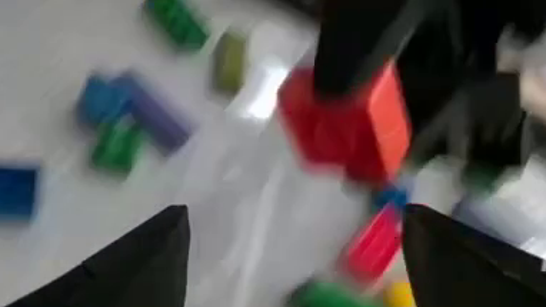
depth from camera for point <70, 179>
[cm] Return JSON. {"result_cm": 32.0}
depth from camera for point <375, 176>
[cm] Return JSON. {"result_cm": 13.9}
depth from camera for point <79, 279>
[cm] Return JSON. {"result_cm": 6.8}
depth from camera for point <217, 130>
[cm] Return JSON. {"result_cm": 40.6}
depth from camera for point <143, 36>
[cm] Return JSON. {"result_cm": 42.4}
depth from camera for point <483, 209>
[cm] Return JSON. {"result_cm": 51.5}
